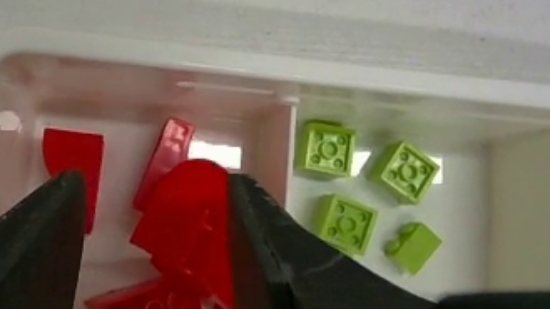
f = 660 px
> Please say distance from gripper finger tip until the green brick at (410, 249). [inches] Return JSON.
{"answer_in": 4.4}
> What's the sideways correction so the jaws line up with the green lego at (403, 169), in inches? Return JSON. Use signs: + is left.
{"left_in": -3.1}
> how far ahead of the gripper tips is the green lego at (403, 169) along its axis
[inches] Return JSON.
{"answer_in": 1.8}
